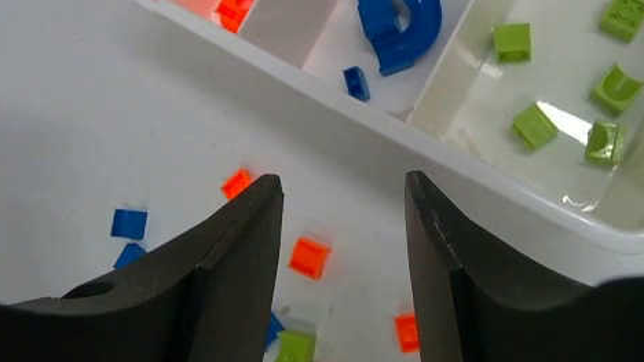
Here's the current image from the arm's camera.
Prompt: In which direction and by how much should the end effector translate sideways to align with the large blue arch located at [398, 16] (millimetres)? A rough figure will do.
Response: Right: 24 millimetres.

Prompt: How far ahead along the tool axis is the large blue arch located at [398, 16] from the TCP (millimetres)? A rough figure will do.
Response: 134 millimetres.

